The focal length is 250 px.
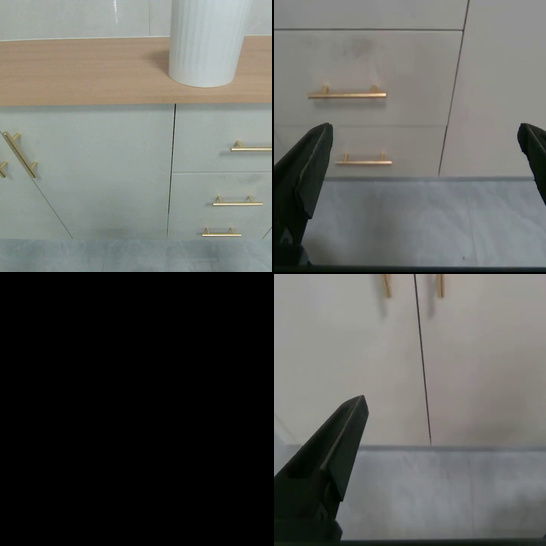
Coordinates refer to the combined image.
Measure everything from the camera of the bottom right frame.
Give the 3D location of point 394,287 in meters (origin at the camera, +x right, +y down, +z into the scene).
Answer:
(-0.023, -0.202, 0.411)

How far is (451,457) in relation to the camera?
0.889 metres

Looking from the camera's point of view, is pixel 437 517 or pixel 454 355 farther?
pixel 437 517

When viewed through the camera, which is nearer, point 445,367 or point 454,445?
point 445,367

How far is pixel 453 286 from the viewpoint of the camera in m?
0.395

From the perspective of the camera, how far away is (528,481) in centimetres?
78.1

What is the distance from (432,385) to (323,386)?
0.261 m

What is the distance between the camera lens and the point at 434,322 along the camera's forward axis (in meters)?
0.452

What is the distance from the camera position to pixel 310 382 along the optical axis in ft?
2.017

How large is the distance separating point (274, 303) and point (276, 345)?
0.330 feet

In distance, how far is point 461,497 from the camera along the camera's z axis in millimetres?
784

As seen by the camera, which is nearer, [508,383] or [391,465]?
[508,383]

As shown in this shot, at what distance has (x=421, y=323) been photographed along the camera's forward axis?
17.95 inches

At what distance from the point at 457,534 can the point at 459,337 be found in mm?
569

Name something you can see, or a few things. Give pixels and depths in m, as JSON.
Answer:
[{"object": "grey floor", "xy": [449, 486], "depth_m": 0.818}]

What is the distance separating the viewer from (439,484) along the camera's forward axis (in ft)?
2.717

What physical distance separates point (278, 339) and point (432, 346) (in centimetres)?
30.9

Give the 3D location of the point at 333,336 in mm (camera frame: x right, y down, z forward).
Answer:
(-145, -144, 504)
